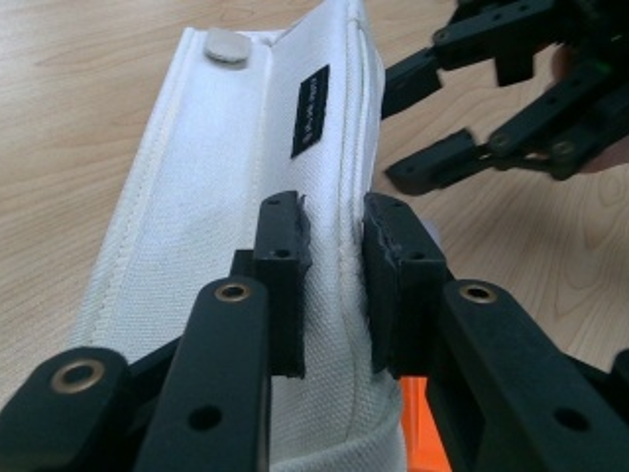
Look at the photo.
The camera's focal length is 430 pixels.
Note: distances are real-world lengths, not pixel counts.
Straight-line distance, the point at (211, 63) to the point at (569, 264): 9.6 in.
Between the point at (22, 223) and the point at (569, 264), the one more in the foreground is the point at (22, 223).
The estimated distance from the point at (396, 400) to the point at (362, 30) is 5.6 in.
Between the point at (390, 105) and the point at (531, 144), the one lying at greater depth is the point at (390, 105).
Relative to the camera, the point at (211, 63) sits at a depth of 9.4 in.
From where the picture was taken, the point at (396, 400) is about 3.8 in away.
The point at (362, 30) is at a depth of 6.8 in.
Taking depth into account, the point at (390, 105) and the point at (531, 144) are 2.8 in apart.
